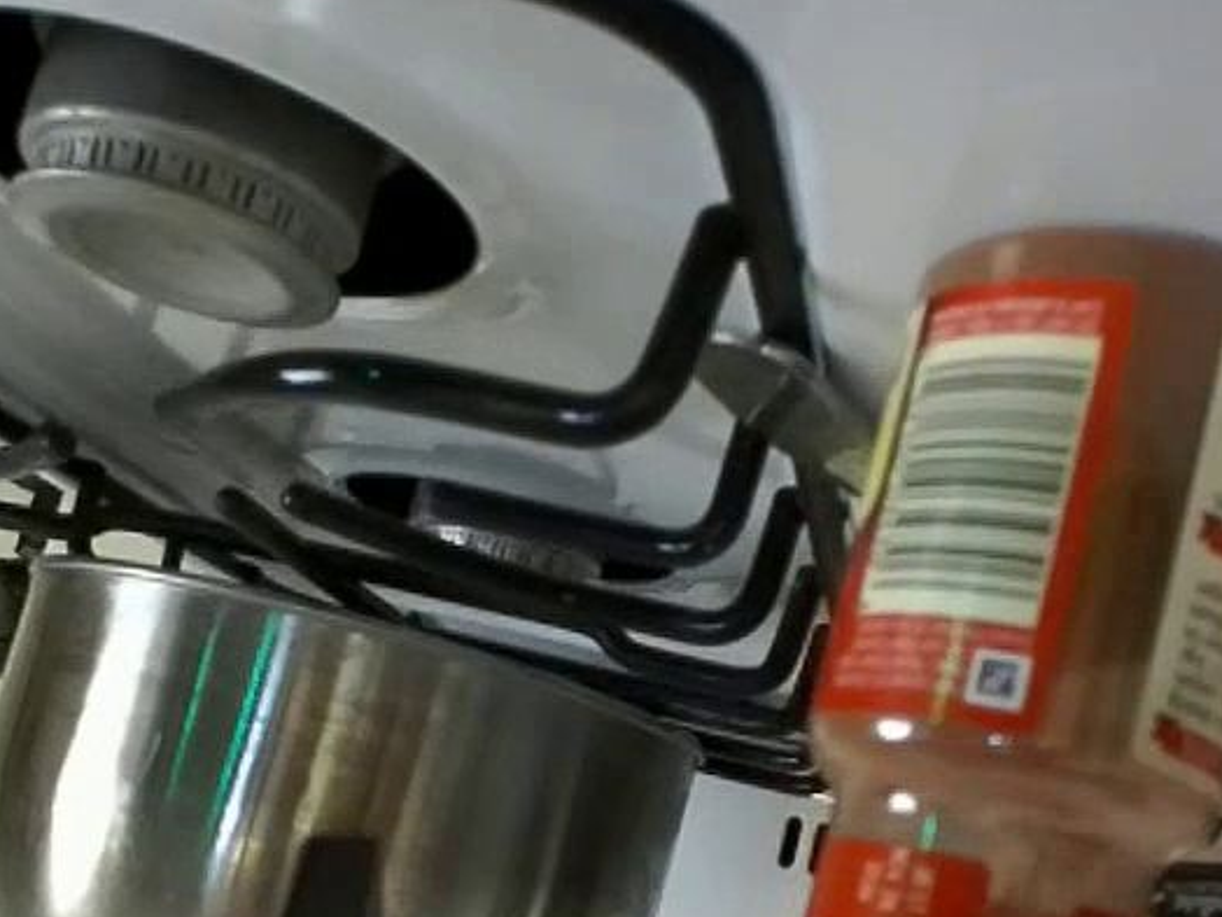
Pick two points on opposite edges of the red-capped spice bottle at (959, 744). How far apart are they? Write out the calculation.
True size ≈ 4.3 cm
Edges: (814, 708), (1219, 808)
Size in the image = sqrt((1219 - 814)^2 + (808 - 708)^2) = 417 px
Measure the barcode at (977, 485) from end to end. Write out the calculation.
True size ≈ 3.1 cm
Edges: (947, 617), (1012, 335)
Size in the image = sqrt((1012 - 947)^2 + (617 - 335)^2) = 289 px
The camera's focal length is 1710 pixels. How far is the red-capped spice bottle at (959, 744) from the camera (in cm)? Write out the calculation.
Depth = focal length * true size / size in the image = 1710 * 4.3 / 417 = 17.6 cm
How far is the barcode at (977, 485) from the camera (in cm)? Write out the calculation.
Depth = focal length * true size / size in the image = 1710 * 3.1 / 289 = 18.3 cm
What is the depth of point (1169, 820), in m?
0.180
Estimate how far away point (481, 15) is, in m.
0.206
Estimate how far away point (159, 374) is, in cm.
41.9
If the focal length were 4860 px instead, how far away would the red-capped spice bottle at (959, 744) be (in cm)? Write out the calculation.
Depth = focal length * true size / size in the image = 4860 * 4.3 / 417 = 50.1 cm
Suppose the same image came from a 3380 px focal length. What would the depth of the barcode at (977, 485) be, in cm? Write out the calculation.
Depth = focal length * true size / size in the image = 3380 * 3.1 / 289 = 36.3 cm
